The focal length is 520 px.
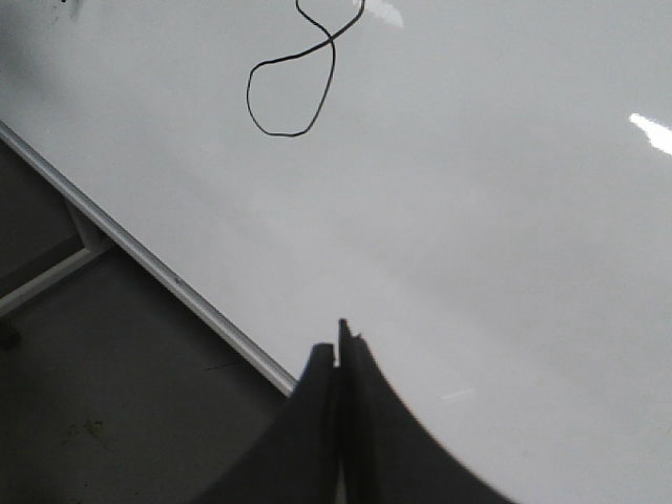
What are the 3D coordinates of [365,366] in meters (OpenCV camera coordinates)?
(0.006, 0.024, 0.099)

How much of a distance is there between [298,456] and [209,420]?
1.12 metres

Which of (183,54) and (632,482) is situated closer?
(632,482)

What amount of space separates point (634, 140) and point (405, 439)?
26.4 cm

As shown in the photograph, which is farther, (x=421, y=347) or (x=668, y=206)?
(x=421, y=347)

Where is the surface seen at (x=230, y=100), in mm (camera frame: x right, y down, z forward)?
(-83, -114, 422)

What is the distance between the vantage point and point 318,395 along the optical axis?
8.8 centimetres

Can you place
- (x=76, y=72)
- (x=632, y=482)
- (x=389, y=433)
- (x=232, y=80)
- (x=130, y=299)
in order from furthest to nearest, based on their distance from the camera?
(x=130, y=299), (x=76, y=72), (x=232, y=80), (x=632, y=482), (x=389, y=433)

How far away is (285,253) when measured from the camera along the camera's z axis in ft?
1.37

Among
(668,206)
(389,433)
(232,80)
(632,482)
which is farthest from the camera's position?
(232,80)

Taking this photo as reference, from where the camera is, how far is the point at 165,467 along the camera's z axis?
1.04m

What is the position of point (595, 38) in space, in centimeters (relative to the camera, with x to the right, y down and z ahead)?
(14.1, -10.8, 28.1)

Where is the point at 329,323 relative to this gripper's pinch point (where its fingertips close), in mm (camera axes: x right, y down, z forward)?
(-6, 34, 286)

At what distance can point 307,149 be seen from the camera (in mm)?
392

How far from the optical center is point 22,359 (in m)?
1.15

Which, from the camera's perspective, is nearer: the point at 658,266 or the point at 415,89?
the point at 658,266

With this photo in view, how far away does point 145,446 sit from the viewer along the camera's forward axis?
106.3 cm

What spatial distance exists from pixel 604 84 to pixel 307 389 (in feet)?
0.88

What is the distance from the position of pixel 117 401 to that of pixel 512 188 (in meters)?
1.05

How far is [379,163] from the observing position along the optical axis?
36.2 cm

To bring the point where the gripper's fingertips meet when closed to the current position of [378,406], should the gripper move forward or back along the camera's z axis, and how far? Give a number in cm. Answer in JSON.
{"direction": "back", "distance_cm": 3.2}

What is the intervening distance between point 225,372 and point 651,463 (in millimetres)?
987

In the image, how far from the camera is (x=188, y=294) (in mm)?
483

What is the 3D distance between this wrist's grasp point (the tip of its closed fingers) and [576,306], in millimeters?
234

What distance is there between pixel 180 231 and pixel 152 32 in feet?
0.58

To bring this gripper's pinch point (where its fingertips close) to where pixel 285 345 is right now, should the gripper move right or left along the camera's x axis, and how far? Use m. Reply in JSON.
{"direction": "left", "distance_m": 0.042}

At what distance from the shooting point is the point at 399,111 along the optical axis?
0.35 metres
